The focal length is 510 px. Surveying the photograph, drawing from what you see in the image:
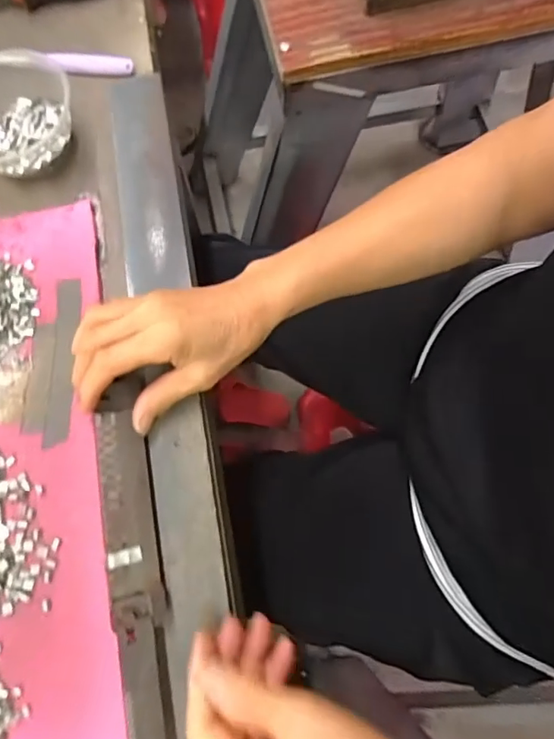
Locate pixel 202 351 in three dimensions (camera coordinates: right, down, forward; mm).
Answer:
(-49, -13, 321)

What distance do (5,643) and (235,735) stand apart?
15.2 centimetres

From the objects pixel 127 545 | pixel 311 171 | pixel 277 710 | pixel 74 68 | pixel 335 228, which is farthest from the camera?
pixel 311 171

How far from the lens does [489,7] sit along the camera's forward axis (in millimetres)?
477

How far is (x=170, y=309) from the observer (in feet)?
1.040

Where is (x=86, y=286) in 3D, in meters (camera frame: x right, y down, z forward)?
(-0.145, -0.064, 0.366)

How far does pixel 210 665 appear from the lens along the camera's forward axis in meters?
0.290

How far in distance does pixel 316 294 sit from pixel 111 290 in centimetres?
15.6

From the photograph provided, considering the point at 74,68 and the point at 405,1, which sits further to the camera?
the point at 405,1

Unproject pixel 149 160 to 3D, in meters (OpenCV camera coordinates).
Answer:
(-0.107, -0.175, 0.396)

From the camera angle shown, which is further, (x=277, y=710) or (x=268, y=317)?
(x=268, y=317)

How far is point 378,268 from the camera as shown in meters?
0.366

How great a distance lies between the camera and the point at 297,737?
0.269 m

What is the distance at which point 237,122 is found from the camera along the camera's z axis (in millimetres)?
967

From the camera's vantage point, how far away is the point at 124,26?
1.452ft

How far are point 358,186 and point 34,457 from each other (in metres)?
1.100

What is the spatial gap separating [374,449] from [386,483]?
0.125 ft

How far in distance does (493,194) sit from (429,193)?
0.130 ft

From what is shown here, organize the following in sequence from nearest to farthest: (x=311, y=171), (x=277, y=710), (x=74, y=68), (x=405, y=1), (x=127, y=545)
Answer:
(x=277, y=710)
(x=127, y=545)
(x=74, y=68)
(x=405, y=1)
(x=311, y=171)

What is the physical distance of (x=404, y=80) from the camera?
51.4 centimetres

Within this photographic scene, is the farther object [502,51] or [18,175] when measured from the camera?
[502,51]

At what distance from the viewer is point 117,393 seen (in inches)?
13.50

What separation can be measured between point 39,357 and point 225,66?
707 millimetres
